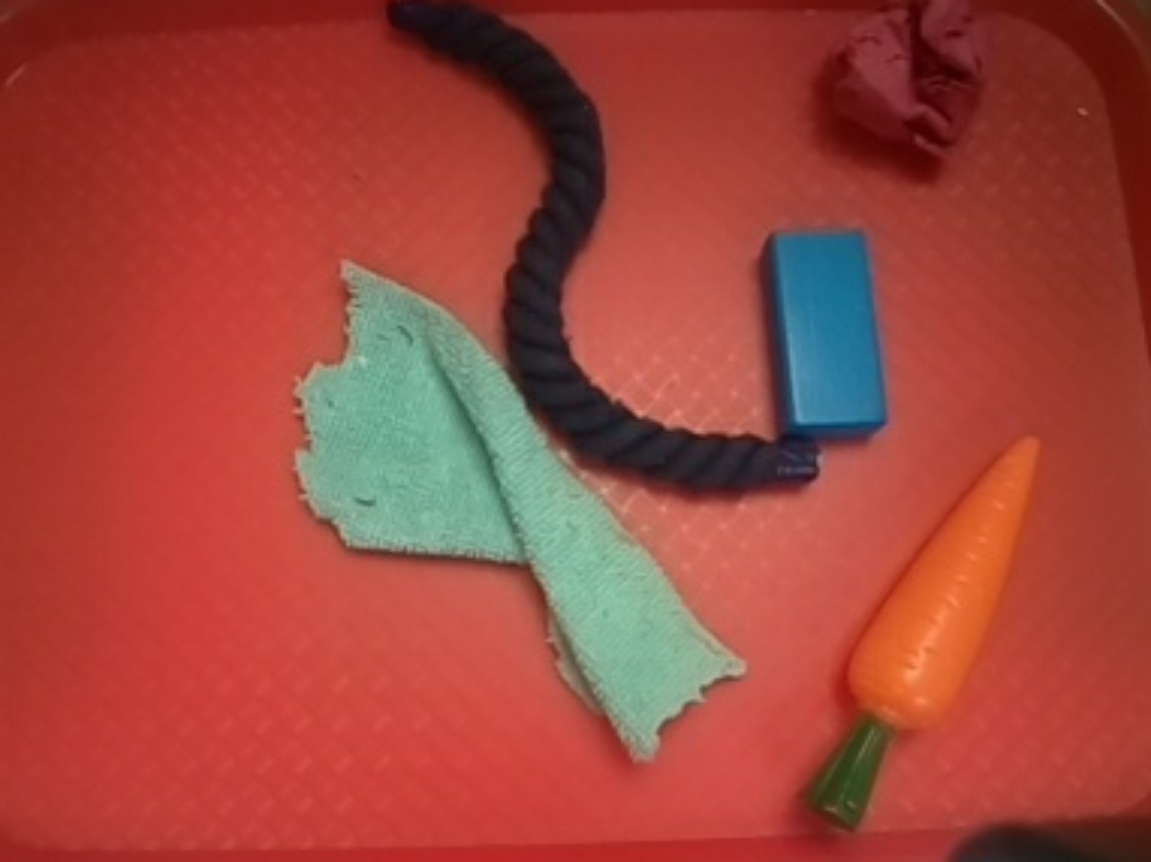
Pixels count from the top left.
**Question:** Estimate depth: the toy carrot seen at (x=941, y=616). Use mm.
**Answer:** Roughly 282 mm

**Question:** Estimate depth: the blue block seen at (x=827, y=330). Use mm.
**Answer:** Roughly 291 mm

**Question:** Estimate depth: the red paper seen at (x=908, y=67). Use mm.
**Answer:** Roughly 285 mm

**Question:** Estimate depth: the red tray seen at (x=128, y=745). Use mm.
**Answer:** Roughly 286 mm

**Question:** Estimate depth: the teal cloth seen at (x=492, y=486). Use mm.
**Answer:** Roughly 293 mm

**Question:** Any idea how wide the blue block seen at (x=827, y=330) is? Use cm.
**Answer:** Roughly 3.1 cm

